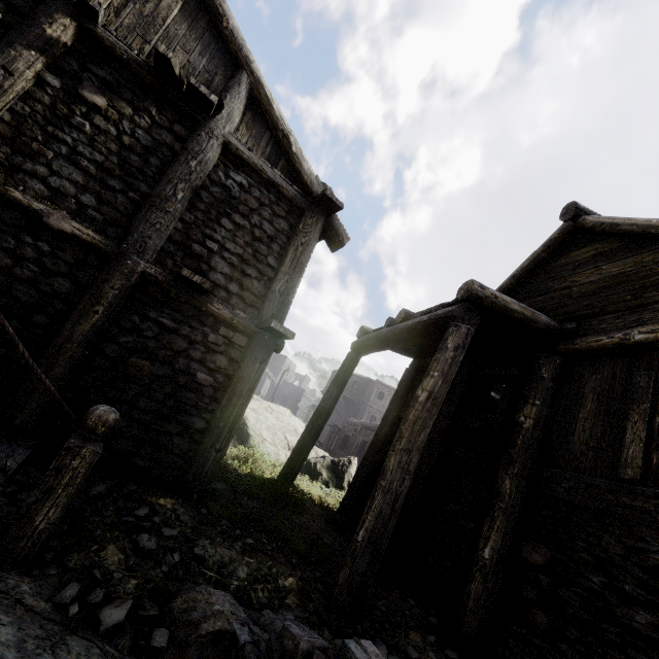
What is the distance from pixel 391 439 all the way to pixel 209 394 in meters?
5.78

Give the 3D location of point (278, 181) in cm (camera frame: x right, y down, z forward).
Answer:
(-101, -293, 652)

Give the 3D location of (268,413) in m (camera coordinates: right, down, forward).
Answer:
(-2.77, 3.79, 14.88)

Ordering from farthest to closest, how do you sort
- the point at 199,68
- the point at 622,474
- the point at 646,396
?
1. the point at 199,68
2. the point at 646,396
3. the point at 622,474

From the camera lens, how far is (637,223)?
5879mm

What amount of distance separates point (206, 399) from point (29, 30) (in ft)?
19.0

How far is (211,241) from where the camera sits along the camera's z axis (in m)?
5.78

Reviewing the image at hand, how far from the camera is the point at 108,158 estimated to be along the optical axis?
16.6 feet

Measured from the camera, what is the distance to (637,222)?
5895mm

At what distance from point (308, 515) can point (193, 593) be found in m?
4.78

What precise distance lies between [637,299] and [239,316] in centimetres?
679

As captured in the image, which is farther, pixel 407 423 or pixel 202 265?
pixel 202 265

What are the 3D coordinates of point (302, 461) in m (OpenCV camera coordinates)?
(-0.73, 3.56, 8.87)

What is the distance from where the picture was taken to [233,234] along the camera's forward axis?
601 centimetres

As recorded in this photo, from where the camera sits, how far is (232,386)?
5.73m

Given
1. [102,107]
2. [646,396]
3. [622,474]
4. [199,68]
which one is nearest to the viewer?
[622,474]

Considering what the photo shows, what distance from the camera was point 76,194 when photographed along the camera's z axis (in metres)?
4.78

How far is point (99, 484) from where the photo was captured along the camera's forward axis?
13.5ft

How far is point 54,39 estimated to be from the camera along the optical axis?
15.4ft

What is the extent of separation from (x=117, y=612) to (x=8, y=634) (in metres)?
0.69

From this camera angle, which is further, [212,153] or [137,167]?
[212,153]

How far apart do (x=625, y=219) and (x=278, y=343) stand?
6872 mm

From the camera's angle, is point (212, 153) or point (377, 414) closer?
point (212, 153)
